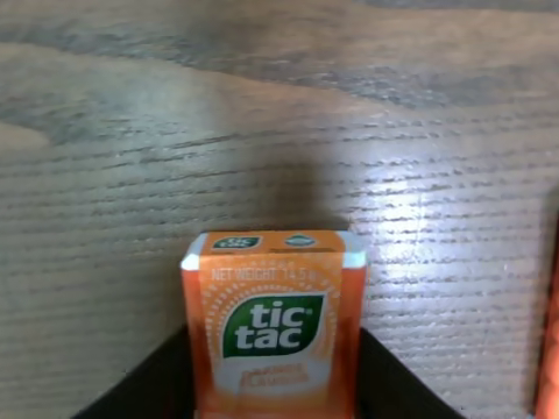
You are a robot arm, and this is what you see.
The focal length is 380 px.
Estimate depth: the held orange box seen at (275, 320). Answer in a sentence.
The z-distance from the camera to the held orange box seen at (275, 320) is 7.8 cm.
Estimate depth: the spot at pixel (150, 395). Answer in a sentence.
The z-distance from the camera to the spot at pixel (150, 395) is 6.7 cm.
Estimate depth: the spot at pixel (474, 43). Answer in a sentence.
The z-distance from the camera to the spot at pixel (474, 43) is 8.4 cm.
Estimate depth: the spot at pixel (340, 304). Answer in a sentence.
The z-distance from the camera to the spot at pixel (340, 304) is 7.8 cm.
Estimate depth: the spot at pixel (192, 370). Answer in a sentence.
The z-distance from the camera to the spot at pixel (192, 370) is 8.7 cm.
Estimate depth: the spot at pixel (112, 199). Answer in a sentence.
The z-distance from the camera to the spot at pixel (112, 199) is 8.8 cm.
